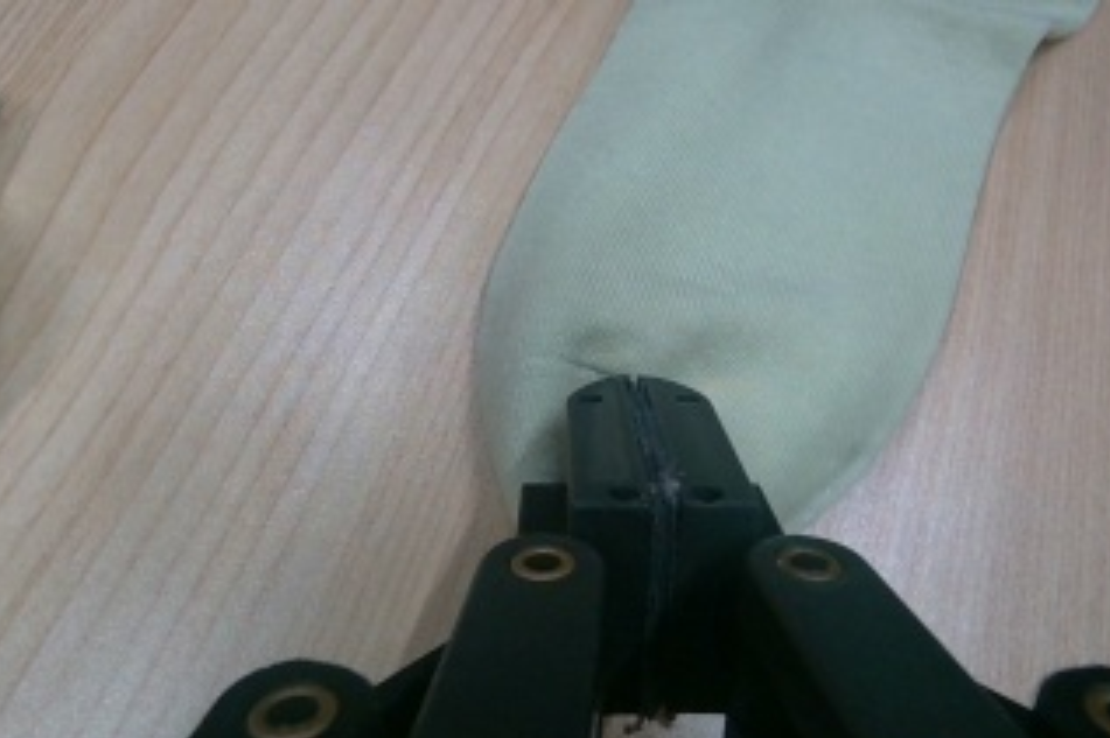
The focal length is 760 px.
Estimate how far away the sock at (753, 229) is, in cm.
13.3
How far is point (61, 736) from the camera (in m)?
0.095
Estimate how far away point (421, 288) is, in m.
0.126
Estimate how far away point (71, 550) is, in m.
0.105
